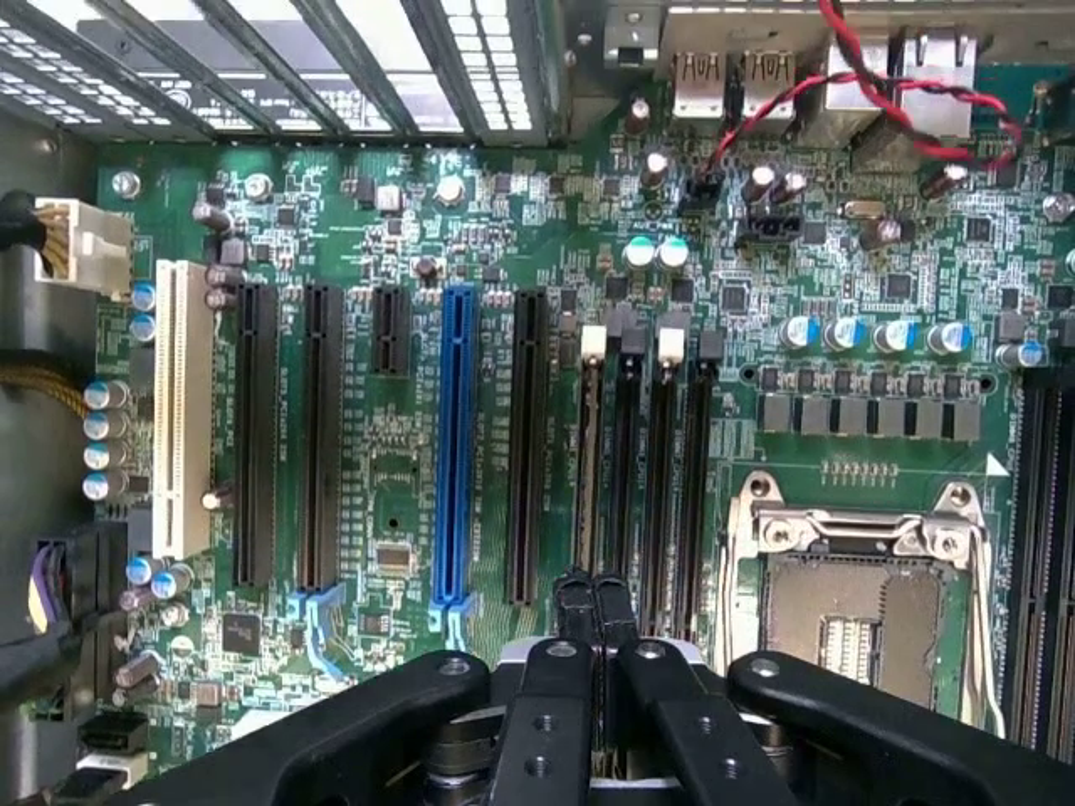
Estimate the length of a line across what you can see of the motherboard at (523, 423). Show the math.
Actual size ≈ 27.0 cm
Edges: (92, 444), (1022, 399)
Apparent size = sqrt((1022 - 92)^2 + (444 - 399)^2) = 931 px
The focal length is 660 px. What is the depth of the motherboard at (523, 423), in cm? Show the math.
Depth = focal length * actual size / apparent size = 660 * 27.0 / 931 = 19.1 cm
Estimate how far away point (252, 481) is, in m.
0.19
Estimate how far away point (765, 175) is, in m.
0.18
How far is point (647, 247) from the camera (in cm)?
18.2
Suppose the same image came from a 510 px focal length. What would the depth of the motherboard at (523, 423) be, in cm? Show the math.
Depth = focal length * actual size / apparent size = 510 * 27.0 / 931 = 14.8 cm
